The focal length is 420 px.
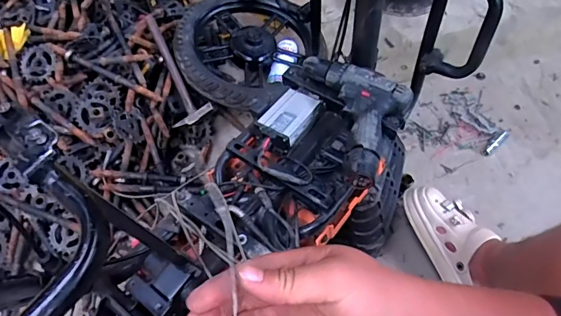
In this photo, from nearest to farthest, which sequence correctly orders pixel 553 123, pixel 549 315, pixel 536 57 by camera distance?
pixel 549 315 → pixel 553 123 → pixel 536 57

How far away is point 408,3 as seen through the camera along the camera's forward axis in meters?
1.343

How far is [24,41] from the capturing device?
109.2cm

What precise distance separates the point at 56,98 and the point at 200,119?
34.7cm

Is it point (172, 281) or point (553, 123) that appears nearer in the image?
point (172, 281)

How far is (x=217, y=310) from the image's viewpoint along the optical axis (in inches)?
11.56

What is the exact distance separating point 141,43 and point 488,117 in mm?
940

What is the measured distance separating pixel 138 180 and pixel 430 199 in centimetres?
64.5

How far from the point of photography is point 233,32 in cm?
116.6

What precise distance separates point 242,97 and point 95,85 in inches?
14.69

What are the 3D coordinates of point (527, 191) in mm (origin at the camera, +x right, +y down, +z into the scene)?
(597, 81, 1024)

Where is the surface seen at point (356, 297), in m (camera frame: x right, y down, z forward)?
(0.045, 0.083, 0.252)

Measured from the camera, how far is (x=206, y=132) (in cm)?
107.8

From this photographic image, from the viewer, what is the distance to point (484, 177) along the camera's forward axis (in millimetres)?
1038

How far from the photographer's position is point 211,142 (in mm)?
1092

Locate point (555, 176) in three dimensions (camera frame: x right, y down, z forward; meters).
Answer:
(0.679, 0.046, 1.049)

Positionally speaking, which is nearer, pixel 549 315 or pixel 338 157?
pixel 549 315

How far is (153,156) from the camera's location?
40.14 inches

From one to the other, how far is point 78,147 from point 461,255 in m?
0.888

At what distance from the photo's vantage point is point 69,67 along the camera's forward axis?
1.034 m

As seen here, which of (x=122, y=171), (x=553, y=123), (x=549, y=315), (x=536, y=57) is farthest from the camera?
(x=536, y=57)

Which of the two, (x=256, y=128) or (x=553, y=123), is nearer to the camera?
(x=256, y=128)

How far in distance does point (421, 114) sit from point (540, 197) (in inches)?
13.57
